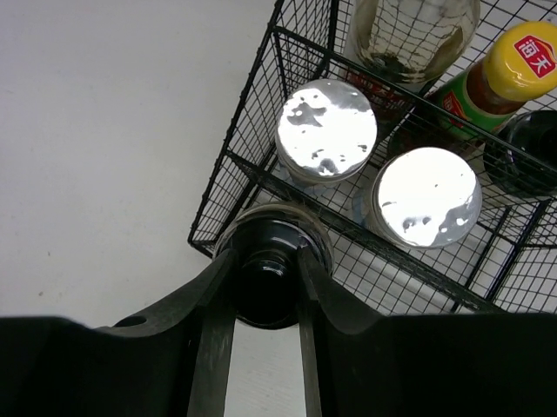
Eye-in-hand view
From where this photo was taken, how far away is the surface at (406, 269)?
Looks like 13.5 in.
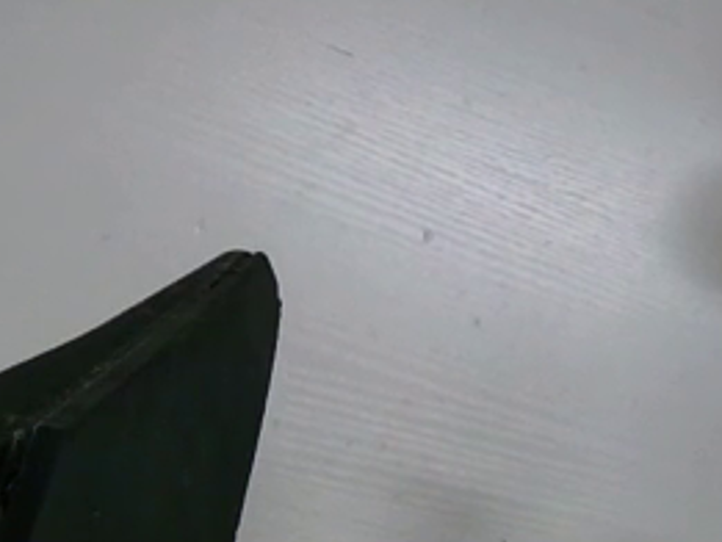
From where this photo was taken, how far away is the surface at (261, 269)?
Looks like 5.8 in.
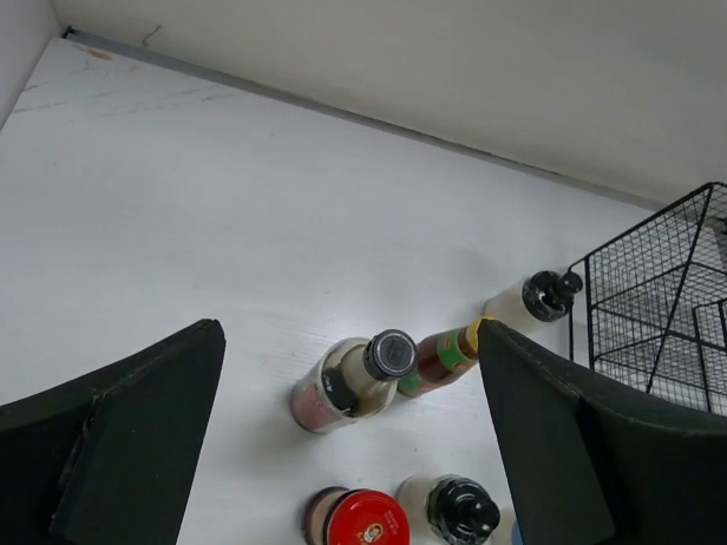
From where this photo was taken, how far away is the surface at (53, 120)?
Looks like 21.4 in.
